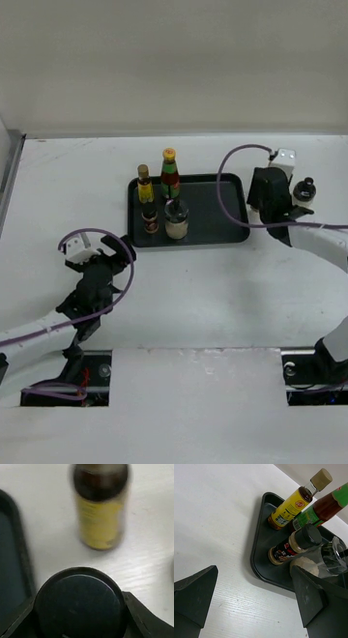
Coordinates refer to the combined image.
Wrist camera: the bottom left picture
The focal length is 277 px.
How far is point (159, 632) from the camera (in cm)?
9.0
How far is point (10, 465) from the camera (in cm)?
28.8
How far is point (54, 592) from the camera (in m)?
0.125
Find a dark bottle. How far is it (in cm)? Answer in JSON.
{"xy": [81, 614], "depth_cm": 12.2}
